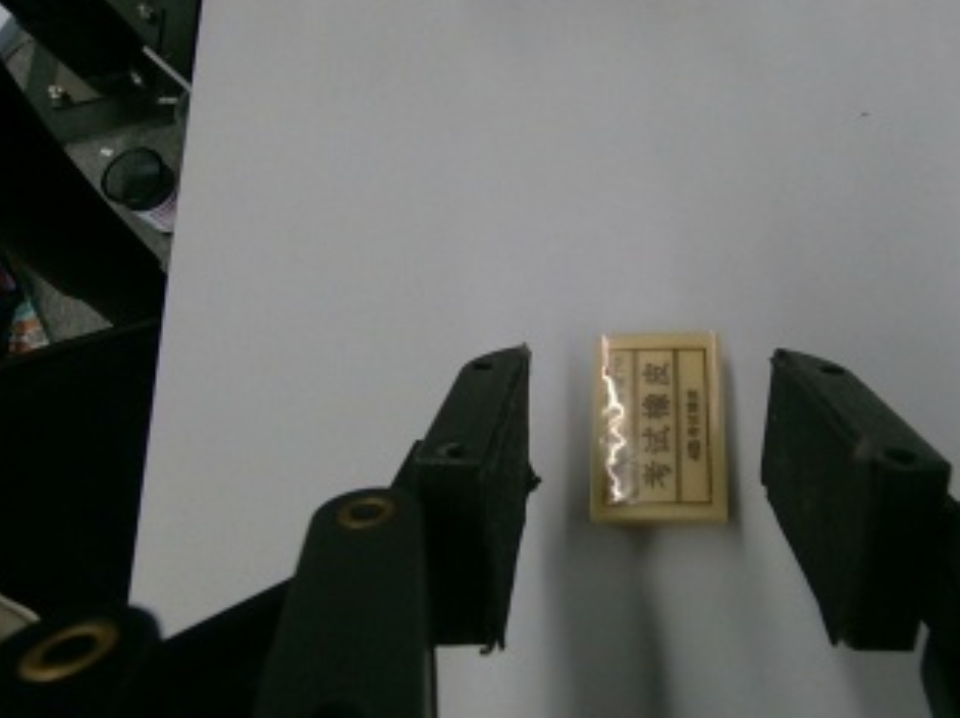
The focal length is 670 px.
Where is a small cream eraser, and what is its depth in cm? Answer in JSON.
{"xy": [658, 472], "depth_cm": 11.1}
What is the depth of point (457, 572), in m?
0.07
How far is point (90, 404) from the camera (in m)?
0.27
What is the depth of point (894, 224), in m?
0.13
